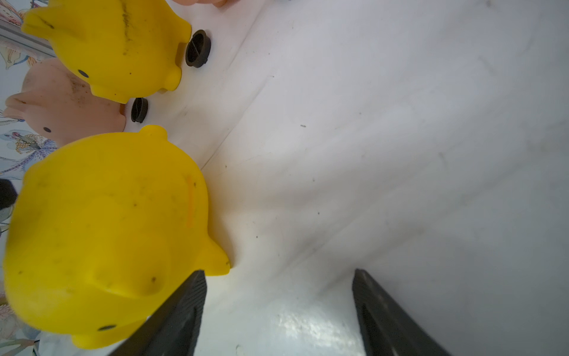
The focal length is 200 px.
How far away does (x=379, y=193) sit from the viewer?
0.10 meters

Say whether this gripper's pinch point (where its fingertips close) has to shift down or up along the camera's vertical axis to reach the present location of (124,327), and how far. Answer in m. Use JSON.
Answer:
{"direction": "down", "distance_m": 0.033}

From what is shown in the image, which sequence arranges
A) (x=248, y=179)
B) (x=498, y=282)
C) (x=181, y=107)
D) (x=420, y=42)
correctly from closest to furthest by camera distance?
(x=498, y=282), (x=420, y=42), (x=248, y=179), (x=181, y=107)

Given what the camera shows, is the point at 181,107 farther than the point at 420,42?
Yes

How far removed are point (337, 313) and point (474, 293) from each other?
0.06 meters

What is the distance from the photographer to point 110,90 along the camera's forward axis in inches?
7.68

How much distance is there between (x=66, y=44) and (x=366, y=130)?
238mm

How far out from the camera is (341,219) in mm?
107

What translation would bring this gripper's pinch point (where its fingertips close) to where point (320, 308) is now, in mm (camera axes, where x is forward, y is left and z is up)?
(13, -22, -19)

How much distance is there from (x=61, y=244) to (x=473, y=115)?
7.44 inches

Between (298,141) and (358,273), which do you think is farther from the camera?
(298,141)

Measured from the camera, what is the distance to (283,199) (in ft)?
0.43

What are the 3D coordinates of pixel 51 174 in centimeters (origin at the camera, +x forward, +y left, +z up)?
(9.8, 11.1, -0.2)

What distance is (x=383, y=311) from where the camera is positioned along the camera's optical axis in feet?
0.23

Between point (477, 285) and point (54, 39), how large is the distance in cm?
30.0

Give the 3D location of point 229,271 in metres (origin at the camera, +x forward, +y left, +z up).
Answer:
(0.149, 0.036, -0.070)

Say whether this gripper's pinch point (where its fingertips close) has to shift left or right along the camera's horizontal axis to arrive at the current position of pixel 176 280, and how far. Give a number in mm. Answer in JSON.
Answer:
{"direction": "left", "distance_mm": 59}

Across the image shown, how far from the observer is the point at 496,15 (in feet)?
0.27

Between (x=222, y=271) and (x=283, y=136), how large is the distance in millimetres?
97

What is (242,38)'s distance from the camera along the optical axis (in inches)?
6.83

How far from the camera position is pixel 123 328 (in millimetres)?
114

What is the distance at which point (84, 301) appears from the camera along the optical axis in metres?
0.09

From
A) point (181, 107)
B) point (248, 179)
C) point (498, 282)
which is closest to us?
point (498, 282)

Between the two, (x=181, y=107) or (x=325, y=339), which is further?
(x=181, y=107)

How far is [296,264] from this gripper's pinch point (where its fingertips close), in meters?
0.03

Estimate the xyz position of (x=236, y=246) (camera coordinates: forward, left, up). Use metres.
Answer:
(0.149, 0.031, -0.053)

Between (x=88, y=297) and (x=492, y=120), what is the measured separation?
0.626ft
